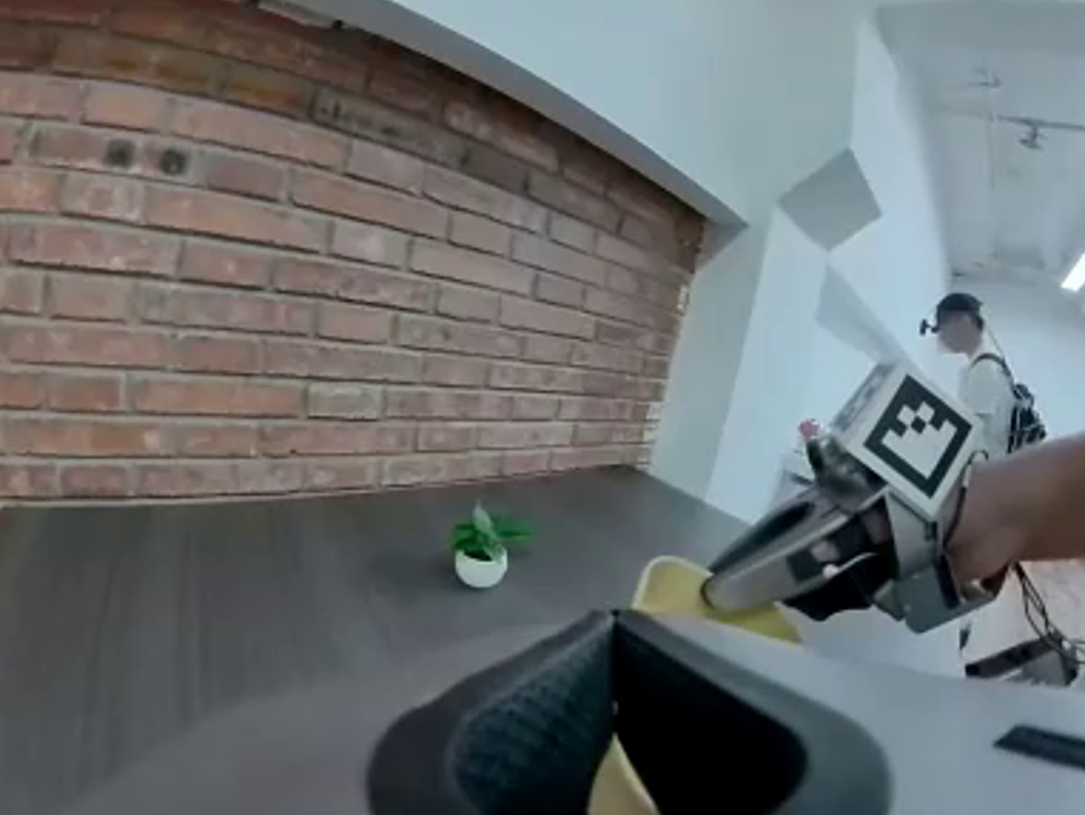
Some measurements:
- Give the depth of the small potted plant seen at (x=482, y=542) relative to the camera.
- roughly 47.1cm
